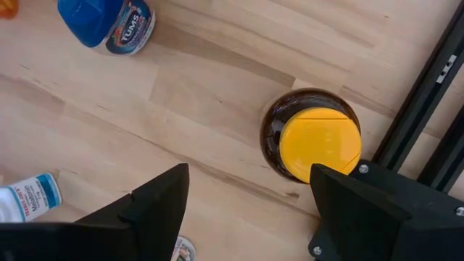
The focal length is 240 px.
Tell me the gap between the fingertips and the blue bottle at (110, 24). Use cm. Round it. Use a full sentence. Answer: The blue bottle at (110, 24) lies roughly 19 cm from the fingertips.
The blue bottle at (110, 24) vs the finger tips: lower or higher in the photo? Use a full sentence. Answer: In the photo, the blue bottle at (110, 24) appears higher than the finger tips.
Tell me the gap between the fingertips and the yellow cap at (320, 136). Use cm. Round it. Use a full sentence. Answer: The yellow cap at (320, 136) lies roughly 5 cm from the fingertips.
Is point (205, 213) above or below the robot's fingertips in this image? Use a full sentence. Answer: Point (205, 213) appears below the robot's fingertips in the image.
